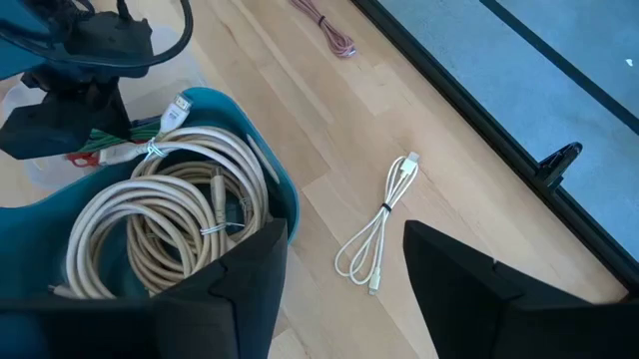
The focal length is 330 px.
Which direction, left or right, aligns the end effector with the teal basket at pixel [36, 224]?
Left
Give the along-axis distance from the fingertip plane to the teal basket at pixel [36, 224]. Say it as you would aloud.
Nineteen centimetres
